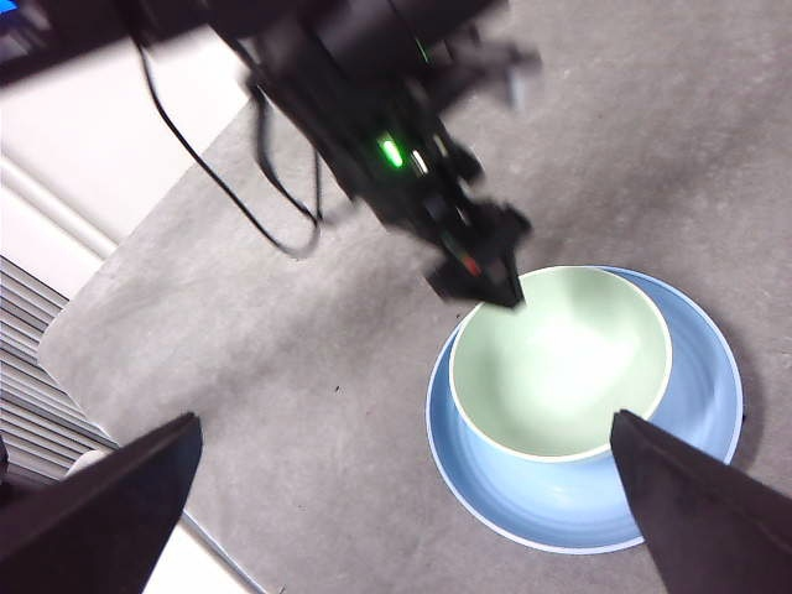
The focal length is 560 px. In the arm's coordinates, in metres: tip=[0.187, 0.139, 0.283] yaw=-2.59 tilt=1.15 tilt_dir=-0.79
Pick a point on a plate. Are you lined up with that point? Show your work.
Plate: at (713, 410)
Going straight down, the gripper lands: below the image
Gap right in the image ≈ 0.082 m
Gap up in the image ≈ 0.112 m
Image right, in the arm's axes = (cos(yaw), sin(yaw)) = (cos(-2.59), sin(-2.59)) = (-0.852, -0.524)
Image up, in the arm's axes = (-sin(yaw), cos(yaw)) = (0.524, -0.852)
Move = gap right × image right + gap up × image up = 0.082 × (-0.852, -0.524) + 0.112 × (0.524, -0.852) = (-0.011, -0.138) m
Goal = tip + move = (0.187, 0.139) + (-0.011, -0.138) = (0.176, 0.001) m
Length of the move = √((-0.011)² + (-0.138)²) = 0.138 m
Lined up (within 0.02 m)? 0.138 ≥ 0.02, so no
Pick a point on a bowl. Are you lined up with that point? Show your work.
Bowl: at (559, 361)
Going straight down, the gripper lands: below the image
Gap right in the image ≈ 0.000 m
Gap up in the image ≈ 0.170 m
Image right, in the arm's axes = (cos(yaw), sin(yaw)) = (cos(-2.59), sin(-2.59)) = (-0.852, -0.524)
Image up, in the arm's axes = (-sin(yaw), cos(yaw)) = (0.524, -0.852)
Move = gap right × image right + gap up × image up = 0.000 × (-0.852, -0.524) + 0.170 × (0.524, -0.852) = (0.089, -0.145) m
Goal = tip + move = (0.187, 0.139) + (0.089, -0.145) = (0.276, -0.006) m
Length of the move = √(0.089² + (-0.145)²) = 0.170 m
Lined up (within 0.02 m)? 0.170 ≥ 0.02, so no
